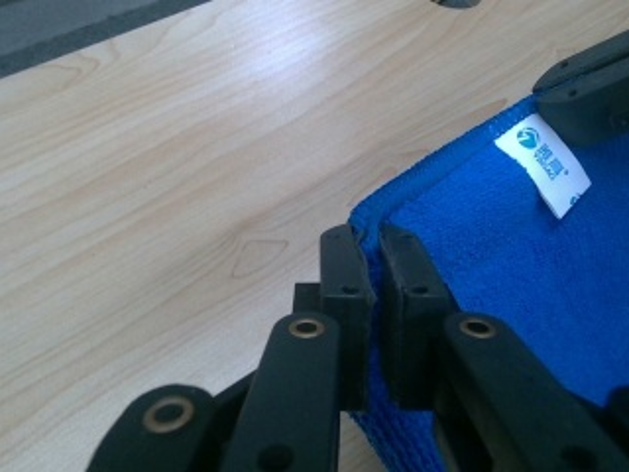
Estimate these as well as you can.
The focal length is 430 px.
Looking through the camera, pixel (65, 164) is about 223 mm away.
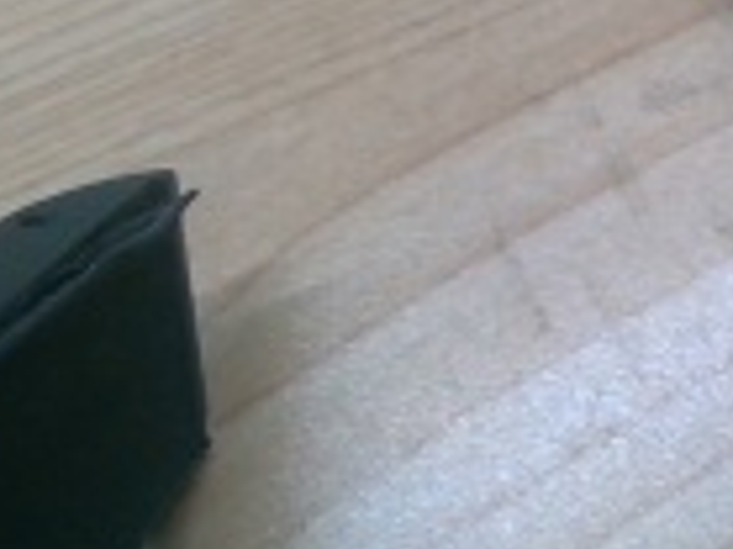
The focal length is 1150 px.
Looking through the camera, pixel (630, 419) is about 97 mm away.
